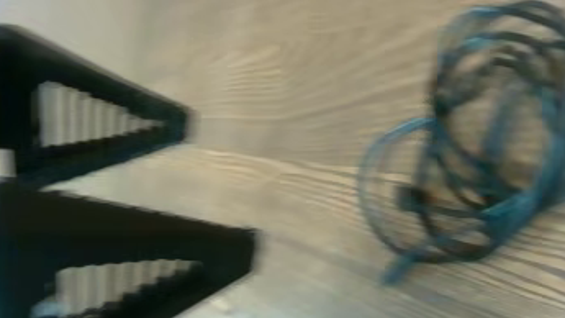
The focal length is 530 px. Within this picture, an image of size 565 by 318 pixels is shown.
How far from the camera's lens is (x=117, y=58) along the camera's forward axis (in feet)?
3.18

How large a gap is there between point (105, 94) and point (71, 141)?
0.082 ft

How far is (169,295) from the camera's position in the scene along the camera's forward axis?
16.0cm

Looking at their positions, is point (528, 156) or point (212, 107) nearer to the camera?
point (528, 156)

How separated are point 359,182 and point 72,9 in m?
0.69

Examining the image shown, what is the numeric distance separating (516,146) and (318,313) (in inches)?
8.80

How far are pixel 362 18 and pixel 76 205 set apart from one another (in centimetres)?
36.9

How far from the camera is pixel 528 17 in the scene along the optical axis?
0.31 meters

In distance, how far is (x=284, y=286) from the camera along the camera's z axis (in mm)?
495

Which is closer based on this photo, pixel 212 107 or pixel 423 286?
pixel 423 286

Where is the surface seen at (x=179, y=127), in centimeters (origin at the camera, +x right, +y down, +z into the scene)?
(-4.4, -1.4, 23.4)

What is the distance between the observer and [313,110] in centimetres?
49.6

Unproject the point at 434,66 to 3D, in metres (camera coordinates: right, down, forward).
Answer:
(0.110, -0.066, 0.375)

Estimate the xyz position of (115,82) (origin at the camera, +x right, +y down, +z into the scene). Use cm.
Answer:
(-6.5, -3.0, 21.5)

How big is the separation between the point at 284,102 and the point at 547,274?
1.064ft

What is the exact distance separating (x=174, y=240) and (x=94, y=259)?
0.84 inches

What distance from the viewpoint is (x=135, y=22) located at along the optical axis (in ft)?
3.19

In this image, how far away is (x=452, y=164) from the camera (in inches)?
13.66

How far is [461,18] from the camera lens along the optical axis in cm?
36.1

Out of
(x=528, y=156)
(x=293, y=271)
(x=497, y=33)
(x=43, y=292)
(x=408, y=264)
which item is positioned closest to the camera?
(x=43, y=292)

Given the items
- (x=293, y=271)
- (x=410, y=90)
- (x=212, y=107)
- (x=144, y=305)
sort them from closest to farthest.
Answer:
1. (x=144, y=305)
2. (x=410, y=90)
3. (x=293, y=271)
4. (x=212, y=107)

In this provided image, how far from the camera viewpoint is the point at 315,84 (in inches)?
19.68

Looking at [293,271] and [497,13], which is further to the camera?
[293,271]
